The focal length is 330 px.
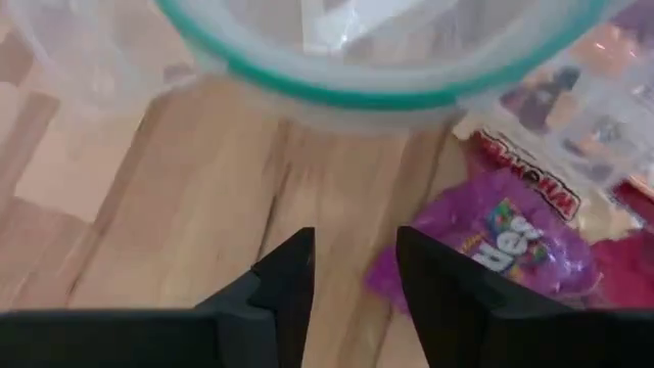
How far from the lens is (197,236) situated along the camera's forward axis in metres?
0.173

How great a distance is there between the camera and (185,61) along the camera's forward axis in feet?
0.657

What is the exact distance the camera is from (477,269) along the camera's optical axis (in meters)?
0.074

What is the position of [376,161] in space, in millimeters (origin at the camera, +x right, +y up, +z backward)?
(27, 14, -187)

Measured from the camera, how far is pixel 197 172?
18.3cm

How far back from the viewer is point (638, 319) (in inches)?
1.36

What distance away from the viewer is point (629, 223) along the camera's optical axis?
16.4 centimetres

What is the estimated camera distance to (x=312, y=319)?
16.4 centimetres

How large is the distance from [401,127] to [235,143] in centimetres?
9.5

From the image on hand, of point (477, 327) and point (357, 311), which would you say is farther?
point (357, 311)

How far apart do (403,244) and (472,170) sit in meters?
0.097

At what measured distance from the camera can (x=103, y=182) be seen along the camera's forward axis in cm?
17.9

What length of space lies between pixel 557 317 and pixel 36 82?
0.869 feet

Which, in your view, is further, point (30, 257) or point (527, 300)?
point (30, 257)

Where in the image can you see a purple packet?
(506, 240)

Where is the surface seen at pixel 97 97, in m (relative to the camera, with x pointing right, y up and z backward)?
(-0.136, 0.052, -0.192)
